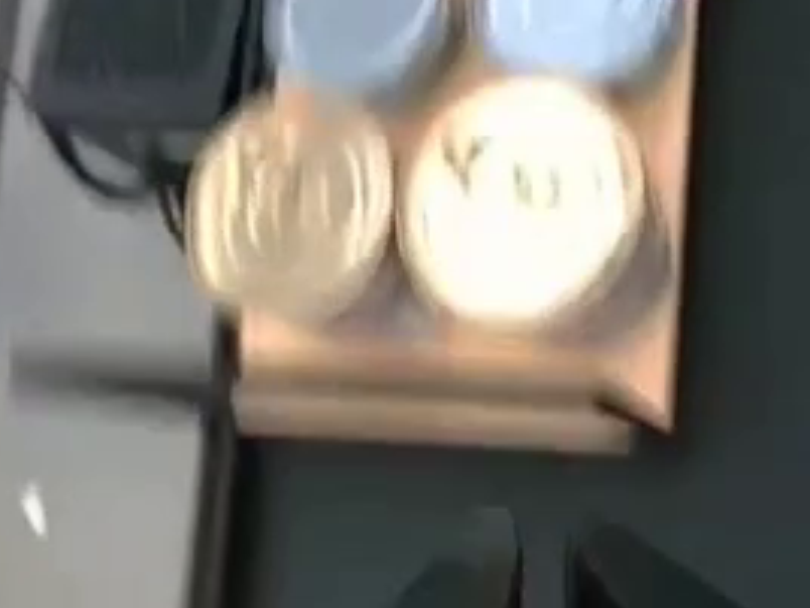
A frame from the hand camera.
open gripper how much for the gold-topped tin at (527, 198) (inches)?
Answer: 3.3 inches
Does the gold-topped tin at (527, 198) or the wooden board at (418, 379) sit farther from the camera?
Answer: The wooden board
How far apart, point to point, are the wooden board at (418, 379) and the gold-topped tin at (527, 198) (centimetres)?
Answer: 10.9 centimetres
